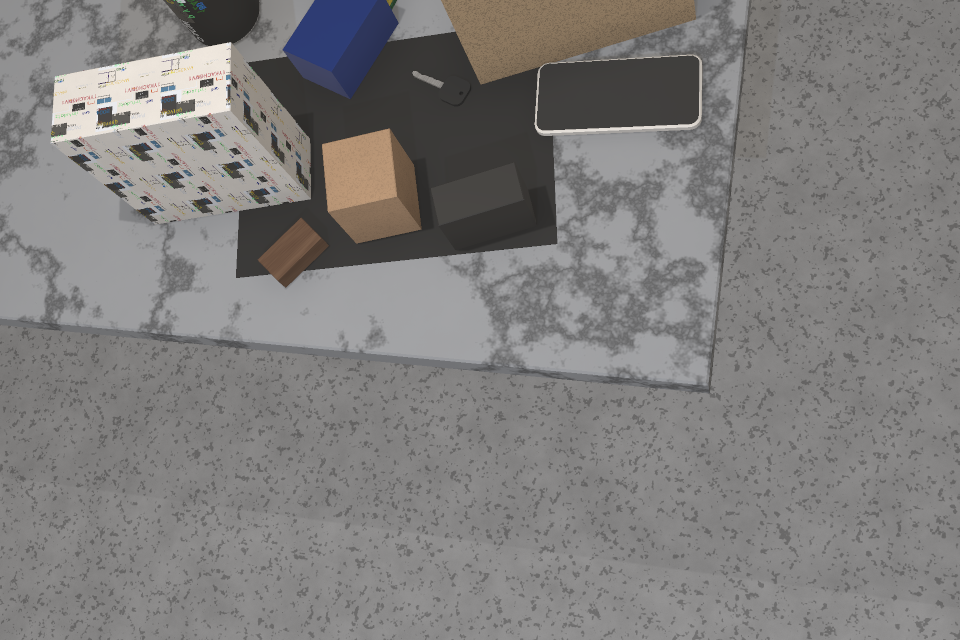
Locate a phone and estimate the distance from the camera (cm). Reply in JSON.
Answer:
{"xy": [619, 95], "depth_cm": 102.1}

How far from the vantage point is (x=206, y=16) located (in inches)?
43.03

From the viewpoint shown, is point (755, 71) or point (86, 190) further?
point (755, 71)

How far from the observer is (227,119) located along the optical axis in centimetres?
92.3

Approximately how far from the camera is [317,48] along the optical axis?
105.6 cm

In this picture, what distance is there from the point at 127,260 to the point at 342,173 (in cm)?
25.2

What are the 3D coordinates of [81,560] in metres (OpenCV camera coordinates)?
(-0.610, 0.368, 1.790)

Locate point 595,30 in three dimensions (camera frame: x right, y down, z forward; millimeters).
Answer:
(101, -253, 1021)

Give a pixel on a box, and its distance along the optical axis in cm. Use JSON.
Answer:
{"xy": [371, 186], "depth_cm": 97.5}

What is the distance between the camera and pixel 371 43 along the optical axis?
3.547ft

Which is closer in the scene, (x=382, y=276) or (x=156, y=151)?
(x=156, y=151)

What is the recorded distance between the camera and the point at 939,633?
1482mm

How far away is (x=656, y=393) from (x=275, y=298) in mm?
761

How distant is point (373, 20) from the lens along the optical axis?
1067 millimetres

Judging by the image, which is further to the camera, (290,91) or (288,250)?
(290,91)

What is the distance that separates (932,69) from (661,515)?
765 millimetres

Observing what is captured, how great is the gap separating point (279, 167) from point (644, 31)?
1.126 ft

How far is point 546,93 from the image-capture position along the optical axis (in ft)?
3.41

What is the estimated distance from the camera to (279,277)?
1030mm
